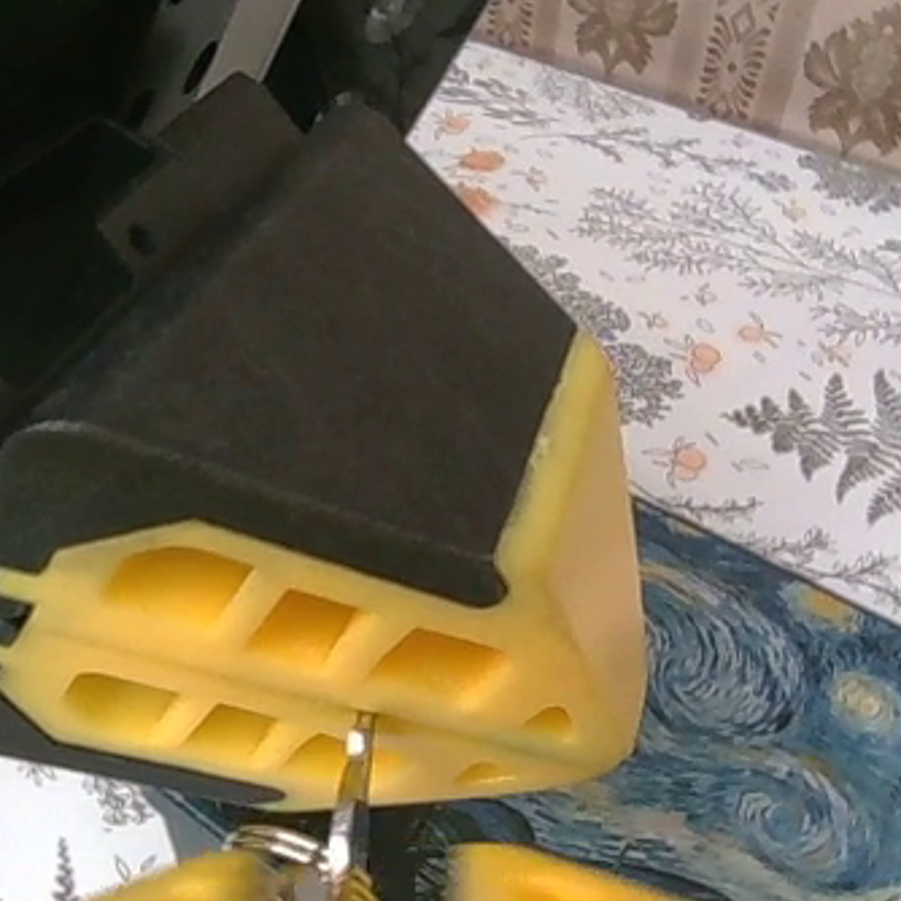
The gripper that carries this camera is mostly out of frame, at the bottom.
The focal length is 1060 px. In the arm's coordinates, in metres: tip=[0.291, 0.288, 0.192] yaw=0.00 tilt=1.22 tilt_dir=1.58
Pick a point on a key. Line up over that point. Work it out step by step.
Key: at (354, 786)
Going straight down, the gripper lands: below the picture
Gap right in the picture ≈ 0.000 m
Gap up in the picture ≈ 0.010 m
Picture right, in the arm's axes = (cos(yaw), sin(yaw)) = (cos(0.00), sin(0.00)) = (1.000, 0.000)
Picture up, in the arm's axes = (-sin(yaw), cos(yaw)) = (0.000, 1.000)
Move = gap right × picture right + gap up × picture up = 0.000 × (1.000, 0.000) + 0.010 × (0.000, 1.000) = (0.000, 0.010) m
Goal = tip + move = (0.291, 0.288) + (0.000, 0.010) = (0.291, 0.298) m
Length of the move = √(0.000² + 0.010²) = 0.010 m
Lined up already (within 0.02 m)? 0.010 < 0.02, so yes
